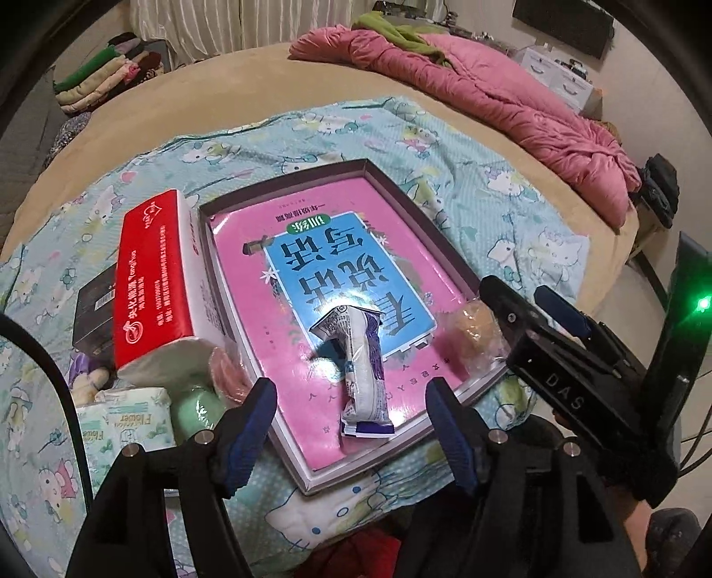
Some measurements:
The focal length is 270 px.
point [545, 337] vs point [321, 485] closest: point [545, 337]
can see the white packet: true
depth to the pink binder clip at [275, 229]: can't see any pink binder clip
point [184, 177] / point [420, 135] distance: 0.414 m
